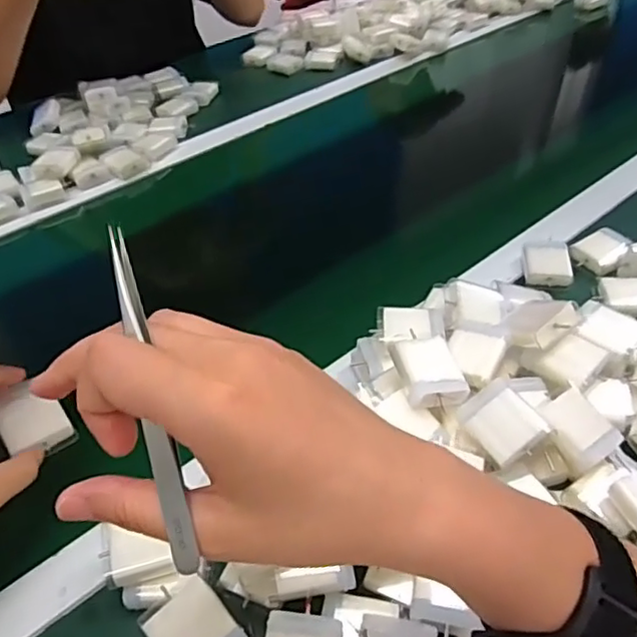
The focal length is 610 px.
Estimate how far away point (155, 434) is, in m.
0.204
